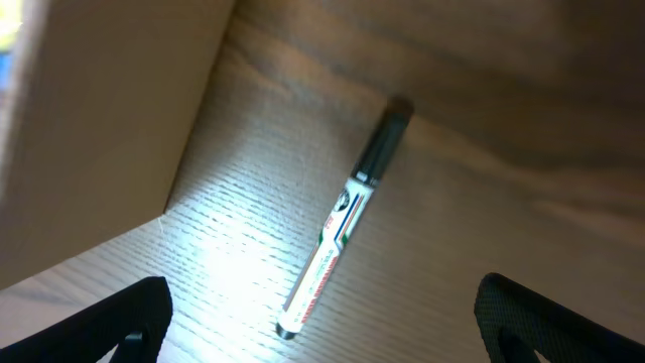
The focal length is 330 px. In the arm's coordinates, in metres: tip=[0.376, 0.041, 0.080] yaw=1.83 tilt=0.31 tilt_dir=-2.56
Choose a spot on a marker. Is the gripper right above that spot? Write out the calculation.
Marker: at (364, 180)
Going straight down, the gripper lands at: (334, 227)
Gap right in the picture ≈ 0.014 m
Gap up in the picture ≈ 0.025 m
Picture right, in the arm's axes = (cos(yaw), sin(yaw)) = (cos(1.83), sin(1.83)) = (-0.256, 0.967)
Picture up, in the arm's axes = (-sin(yaw), cos(yaw)) = (-0.967, -0.256)
Move = gap right * picture right + gap up * picture up = 0.014 * (-0.256, 0.967) + 0.025 * (-0.967, -0.256) = (-0.028, 0.007) m
Goal = tip + move = (0.376, 0.041) + (-0.028, 0.007) = (0.348, 0.048) m
Length of the move = sqrt((-0.028)^2 + 0.007^2) = 0.029 m
Lined up (within 0.02 m)? 0.029 >= 0.02, so no
